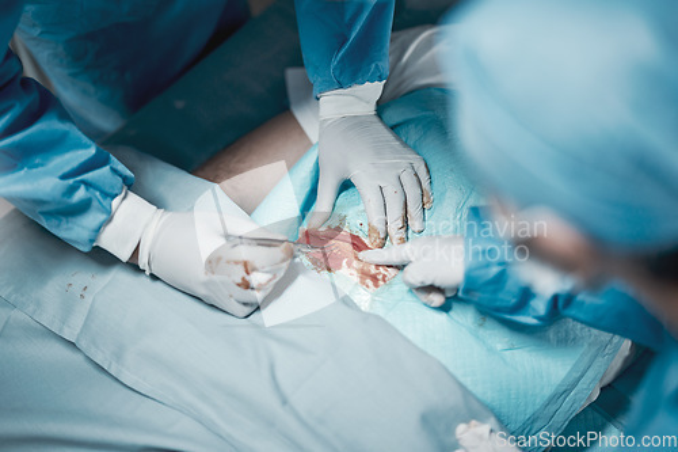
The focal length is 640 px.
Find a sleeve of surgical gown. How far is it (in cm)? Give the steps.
Location: (547, 307)
Endpoints: (468, 266), (663, 337)
Apparent size = √((663 - 468)² + (337 - 266)²) = 208 px
Physical size ≈ 19.5 cm
Depth = focal length · physical size / apparent size = 640 · 19.5 / 208 = 60.0 cm
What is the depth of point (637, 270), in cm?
52.1
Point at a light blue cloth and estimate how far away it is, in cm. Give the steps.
Location: (461, 330)
Endpoints: (315, 148), (564, 425)
Apparent size = √((564 - 315)² + (425 - 148)²) = 372 px
Physical size ≈ 38.8 cm
Depth = focal length · physical size / apparent size = 640 · 38.8 / 372 = 66.8 cm
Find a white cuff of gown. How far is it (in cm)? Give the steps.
Location: (125, 224)
Endpoints: (111, 253), (138, 197)
Apparent size = √((138 - 111)² + (253 - 197)²) = 62 px
Physical size ≈ 6.8 cm
Depth = focal length · physical size / apparent size = 640 · 6.8 / 62 = 70.2 cm
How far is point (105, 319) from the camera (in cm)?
68.2
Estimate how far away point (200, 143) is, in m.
0.922
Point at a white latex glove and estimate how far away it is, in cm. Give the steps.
Location: (185, 255)
Endpoints: (107, 223), (277, 280)
Apparent size = √((277 - 107)² + (280 - 223)²) = 179 px
Physical size ≈ 19.0 cm
Depth = focal length · physical size / apparent size = 640 · 19.0 / 179 = 67.9 cm
